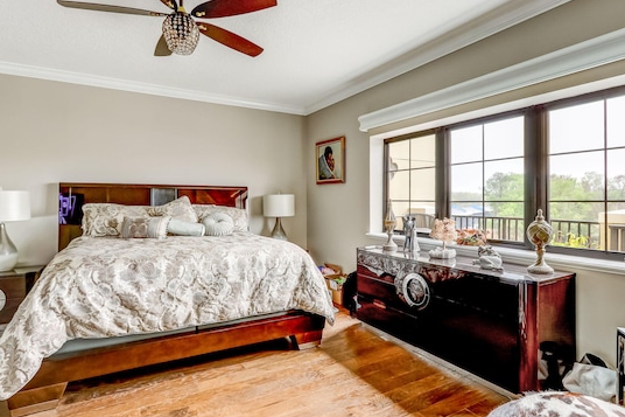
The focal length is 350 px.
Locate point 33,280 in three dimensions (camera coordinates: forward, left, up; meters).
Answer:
(3.34, 2.63, -0.68)

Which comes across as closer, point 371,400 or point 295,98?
point 371,400

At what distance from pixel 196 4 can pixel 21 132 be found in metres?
2.54

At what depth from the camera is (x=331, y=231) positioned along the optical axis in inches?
178

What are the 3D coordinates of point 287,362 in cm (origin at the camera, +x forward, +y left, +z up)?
(258, 18, -114)

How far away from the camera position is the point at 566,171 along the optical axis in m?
2.35

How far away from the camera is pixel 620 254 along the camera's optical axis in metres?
2.06

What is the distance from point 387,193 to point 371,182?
0.78 feet

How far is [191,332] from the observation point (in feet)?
8.10

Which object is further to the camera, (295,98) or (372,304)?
(295,98)

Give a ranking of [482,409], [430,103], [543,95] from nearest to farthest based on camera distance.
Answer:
1. [482,409]
2. [543,95]
3. [430,103]

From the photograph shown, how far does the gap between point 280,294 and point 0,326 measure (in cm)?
260

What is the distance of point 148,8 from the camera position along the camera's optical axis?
2469 mm

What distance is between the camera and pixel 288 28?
268 cm

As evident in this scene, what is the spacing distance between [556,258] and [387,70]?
2222mm

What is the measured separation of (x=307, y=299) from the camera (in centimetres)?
275

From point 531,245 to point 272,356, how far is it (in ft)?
6.88

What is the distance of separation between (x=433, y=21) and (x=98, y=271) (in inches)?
112

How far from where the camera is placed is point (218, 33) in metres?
2.32

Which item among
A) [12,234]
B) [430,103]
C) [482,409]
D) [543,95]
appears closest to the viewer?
[482,409]

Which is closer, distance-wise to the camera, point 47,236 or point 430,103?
point 430,103

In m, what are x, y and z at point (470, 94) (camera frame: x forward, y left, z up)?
(2.65, -1.22, 0.88)

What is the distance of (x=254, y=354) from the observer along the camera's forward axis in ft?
8.97
